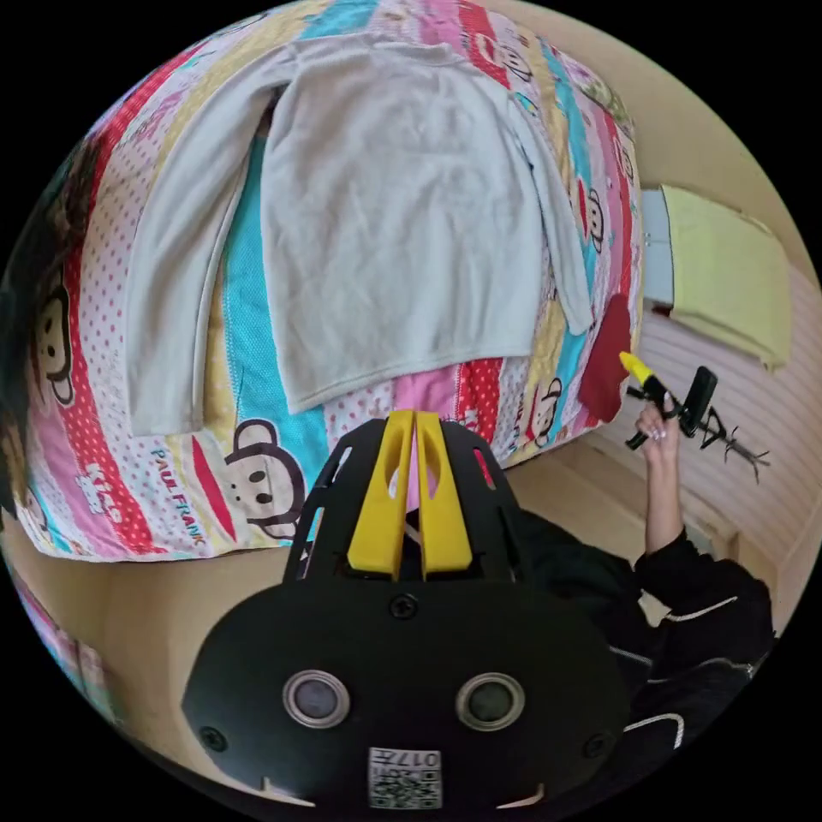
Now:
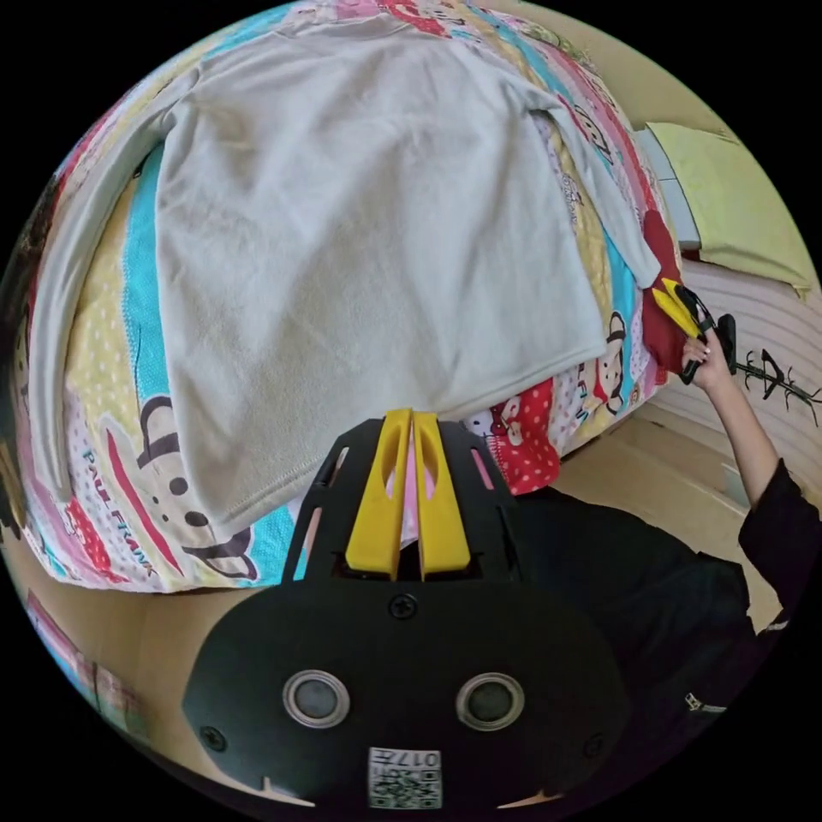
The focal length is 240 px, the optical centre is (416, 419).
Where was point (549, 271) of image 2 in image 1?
[508, 361]
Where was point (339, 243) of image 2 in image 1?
[394, 348]
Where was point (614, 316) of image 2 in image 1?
[555, 380]
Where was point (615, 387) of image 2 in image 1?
[543, 429]
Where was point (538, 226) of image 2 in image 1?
[510, 332]
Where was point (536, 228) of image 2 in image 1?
[508, 333]
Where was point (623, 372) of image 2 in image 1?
[554, 419]
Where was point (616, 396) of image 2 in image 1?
[543, 435]
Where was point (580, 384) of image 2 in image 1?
[515, 428]
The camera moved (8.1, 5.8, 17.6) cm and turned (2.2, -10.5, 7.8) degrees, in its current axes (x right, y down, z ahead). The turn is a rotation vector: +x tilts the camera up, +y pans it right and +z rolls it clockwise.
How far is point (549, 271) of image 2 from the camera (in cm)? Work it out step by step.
In image 1: (508, 361)
Lens distortion: too large to triangulate
Depth ≈ 24.1 cm
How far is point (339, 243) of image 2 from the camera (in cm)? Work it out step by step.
In image 1: (394, 348)
Lens distortion: too large to triangulate
Depth ≈ 16.1 cm
